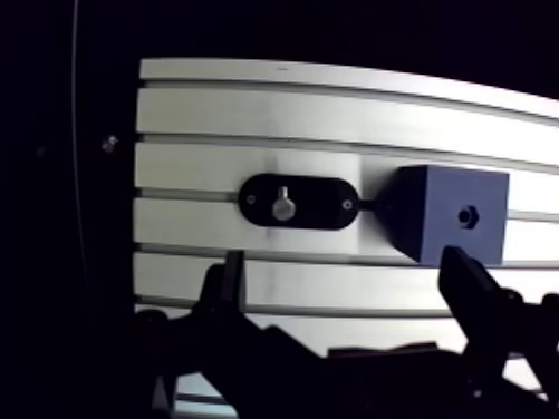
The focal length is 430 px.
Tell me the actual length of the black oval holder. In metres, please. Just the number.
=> 0.108
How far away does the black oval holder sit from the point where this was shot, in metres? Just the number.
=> 0.361
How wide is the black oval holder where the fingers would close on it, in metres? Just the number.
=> 0.044
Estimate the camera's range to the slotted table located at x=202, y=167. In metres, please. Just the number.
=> 0.371
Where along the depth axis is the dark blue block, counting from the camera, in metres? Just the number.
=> 0.303
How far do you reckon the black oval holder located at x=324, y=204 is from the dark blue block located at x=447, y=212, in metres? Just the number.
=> 0.106
